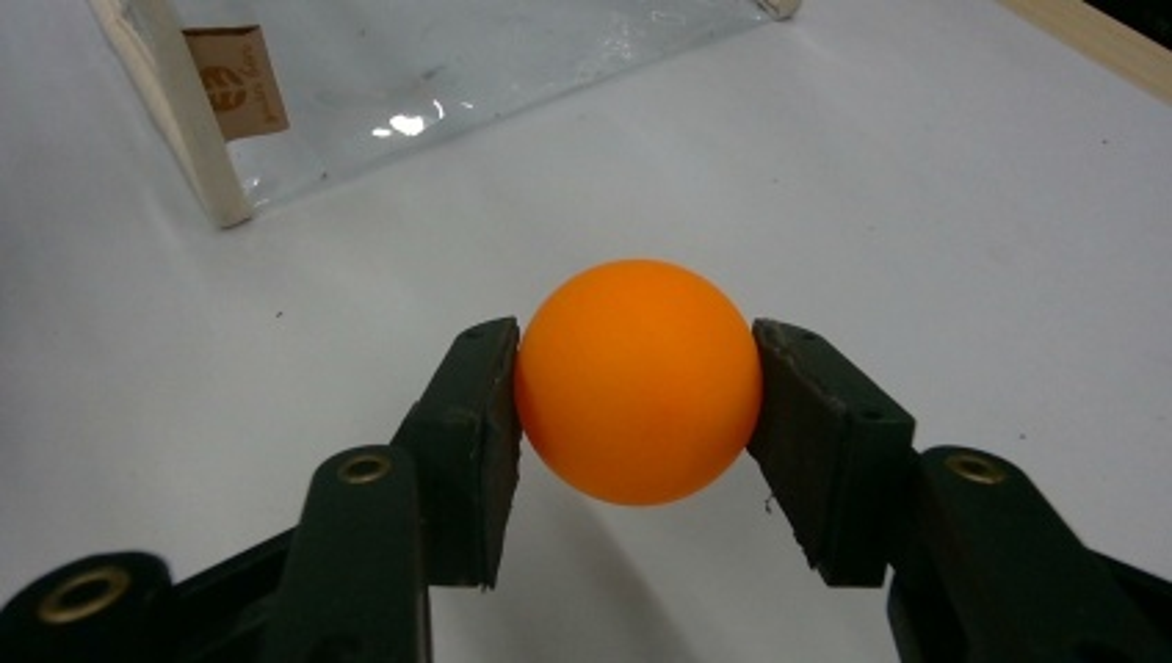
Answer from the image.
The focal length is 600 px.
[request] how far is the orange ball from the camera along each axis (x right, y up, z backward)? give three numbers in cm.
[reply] (0.6, -0.7, -7.0)
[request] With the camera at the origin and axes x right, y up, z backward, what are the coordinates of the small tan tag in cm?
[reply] (-8.7, 6.8, -14.7)
